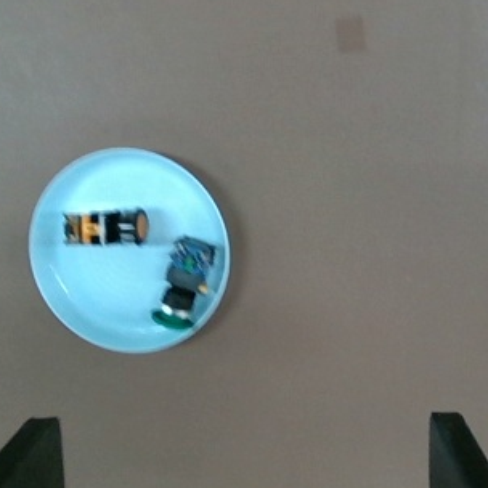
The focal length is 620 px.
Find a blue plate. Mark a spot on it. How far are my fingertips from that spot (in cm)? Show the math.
Where the fingertips would meet: at (250, 426), depth: about 16.4 cm
Blue plate: at (103, 289), depth: about 58.3 cm
Forward = object depth - fingertip depth = 58.3 - 16.4 = 41.9 cm
Right of the fingertips: about -16.4 cm
Down from the fingertips: about 3.0 cm
Straight-line distance = sqrt(forward^2 + right^2 + down^2) = sqrt(41.9^2 + (-16.4)^2 + 3.0^2) = 45.1 cm
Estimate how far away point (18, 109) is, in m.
0.58
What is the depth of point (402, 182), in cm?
54.5
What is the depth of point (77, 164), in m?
0.56
